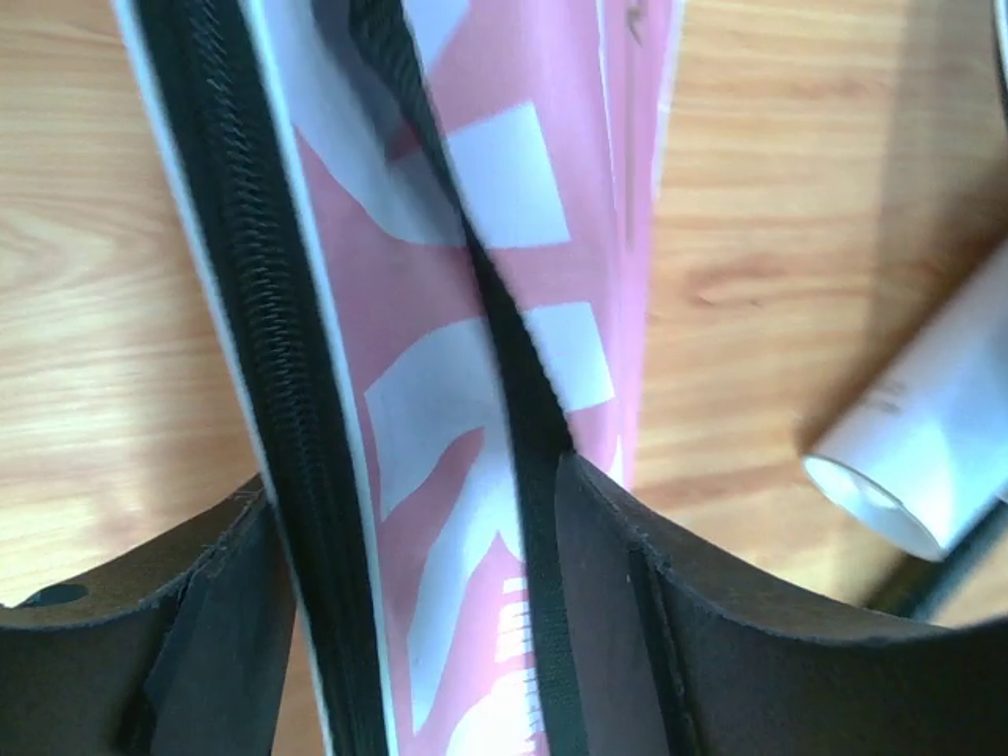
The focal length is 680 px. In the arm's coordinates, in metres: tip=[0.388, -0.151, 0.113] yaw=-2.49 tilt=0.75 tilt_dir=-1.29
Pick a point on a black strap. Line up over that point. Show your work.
Black strap: pixel (537, 424)
Going straight down, the gripper lands at: (342, 377)
Offset right in the image ≈ 0.026 m
Offset up in the image ≈ 0.006 m (as if seen from straight overhead; perspective puts the point's pixel below the landing spot)
Image right, in the arm's axes = (cos(yaw), sin(yaw)) = (cos(-2.49), sin(-2.49)) = (-0.795, -0.606)
Image up, in the arm's axes = (-sin(yaw), cos(yaw)) = (0.606, -0.795)
Move = offset right × image right + offset up × image up = 0.026 × (-0.795, -0.606) + 0.006 × (0.606, -0.795) = (-0.017, -0.021) m
Target = tip + move = (0.388, -0.151) + (-0.017, -0.021) = (0.371, -0.172) m
Length of the move = √((-0.017)² + (-0.021)²) = 0.027 m
Lined up before the move (within 0.02 m)? 0.027 ≥ 0.02, so no
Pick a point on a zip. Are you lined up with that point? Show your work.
Zip: pixel (244, 185)
Going straight down, the gripper lands at: (342, 377)
Offset right in the image ≈ -0.039 m
Offset up in the image ≈ 0.056 m
Image right, in the arm's axes = (cos(yaw), sin(yaw)) = (cos(-2.49), sin(-2.49)) = (-0.795, -0.606)
Image up, in the arm's axes = (-sin(yaw), cos(yaw)) = (0.606, -0.795)
Move = offset right × image right + offset up × image up = -0.039 × (-0.795, -0.606) + 0.056 × (0.606, -0.795) = (0.065, -0.021) m
Target = tip + move = (0.388, -0.151) + (0.065, -0.021) = (0.453, -0.172) m
Length of the move = √(0.065² + (-0.021)²) = 0.068 m
Lined up (within 0.02 m)? 0.068 ≥ 0.02, so no
